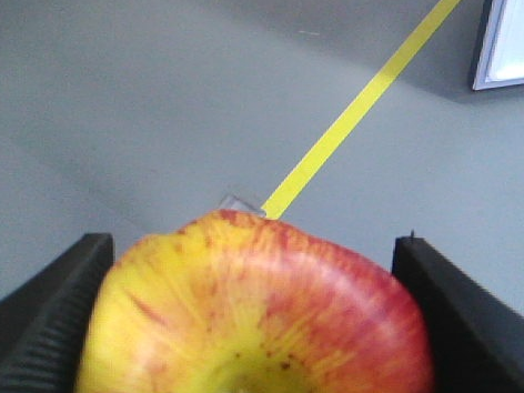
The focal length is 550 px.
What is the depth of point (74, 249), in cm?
10.8
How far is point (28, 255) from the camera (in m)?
1.339
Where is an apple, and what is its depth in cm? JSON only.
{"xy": [239, 316], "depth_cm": 9.5}
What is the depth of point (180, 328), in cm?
9.3
